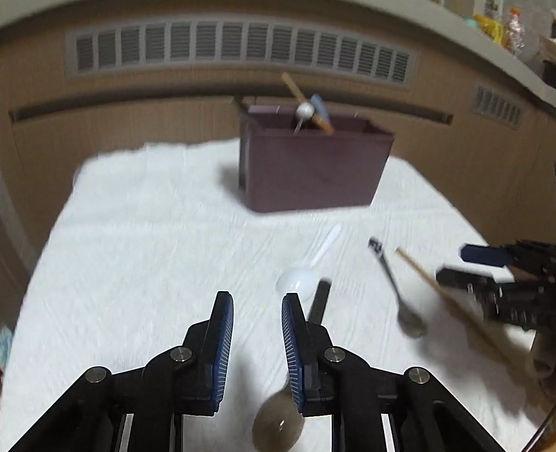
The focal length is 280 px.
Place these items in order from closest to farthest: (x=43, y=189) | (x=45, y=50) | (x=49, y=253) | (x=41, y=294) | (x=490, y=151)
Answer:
(x=41, y=294) → (x=49, y=253) → (x=45, y=50) → (x=43, y=189) → (x=490, y=151)

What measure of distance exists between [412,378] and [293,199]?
28.0 cm

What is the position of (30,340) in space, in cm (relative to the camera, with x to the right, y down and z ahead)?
(-21.0, 10.1, 15.6)

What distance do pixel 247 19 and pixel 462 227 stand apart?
1.484 feet

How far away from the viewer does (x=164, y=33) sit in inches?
12.28

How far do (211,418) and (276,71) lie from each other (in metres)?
0.442

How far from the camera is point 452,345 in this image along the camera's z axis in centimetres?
21.7

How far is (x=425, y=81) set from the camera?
17.67 inches

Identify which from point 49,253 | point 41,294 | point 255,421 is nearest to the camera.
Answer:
point 255,421

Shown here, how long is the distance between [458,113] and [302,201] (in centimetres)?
47.5

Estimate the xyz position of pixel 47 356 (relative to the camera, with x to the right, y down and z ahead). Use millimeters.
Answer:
(-183, 108, 153)

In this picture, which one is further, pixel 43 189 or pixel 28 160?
pixel 43 189

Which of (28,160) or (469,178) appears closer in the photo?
(28,160)

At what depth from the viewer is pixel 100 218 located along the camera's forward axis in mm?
288

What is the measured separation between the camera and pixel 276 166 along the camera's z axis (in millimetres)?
298

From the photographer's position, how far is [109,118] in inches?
14.55

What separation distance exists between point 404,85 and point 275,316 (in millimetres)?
473

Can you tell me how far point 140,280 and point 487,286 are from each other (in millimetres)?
292

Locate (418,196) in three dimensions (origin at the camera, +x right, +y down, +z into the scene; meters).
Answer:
(0.235, -0.049, 0.429)

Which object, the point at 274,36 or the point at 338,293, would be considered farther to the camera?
the point at 274,36

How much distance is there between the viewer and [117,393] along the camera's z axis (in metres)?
0.060

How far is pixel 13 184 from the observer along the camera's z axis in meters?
0.367

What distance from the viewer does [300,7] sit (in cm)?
33.1
